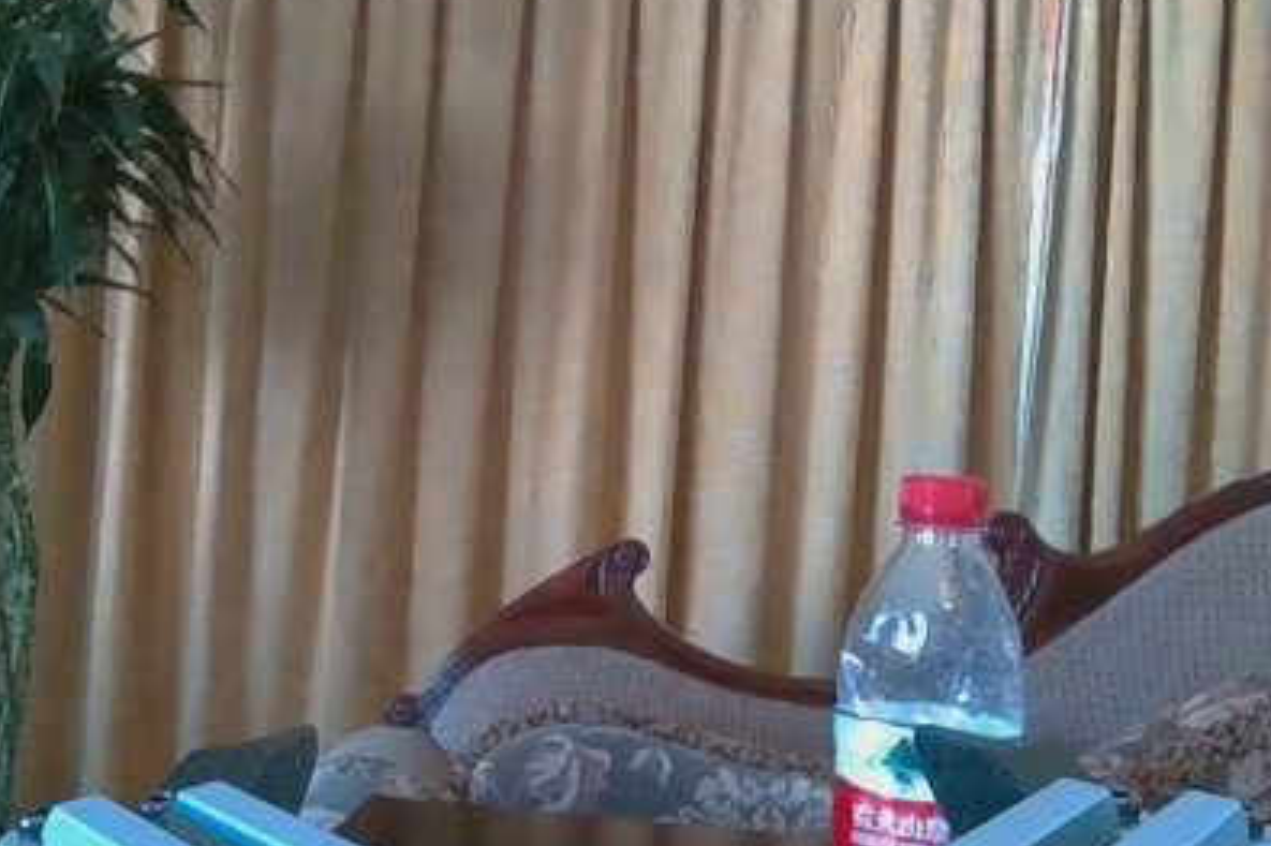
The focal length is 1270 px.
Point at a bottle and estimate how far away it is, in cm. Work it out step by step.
Location: (931, 641)
Opposite edges: (841, 665), (1018, 665)
Span in pixels = 1018 - 841 = 177 px
Actual span ≈ 6.1 cm
Distance = focal length · actual span / span in pixels = 1270 · 6.1 / 177 = 43.8 cm
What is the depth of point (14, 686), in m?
1.95
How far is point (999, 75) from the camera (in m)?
2.38
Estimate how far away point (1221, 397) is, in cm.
239.6
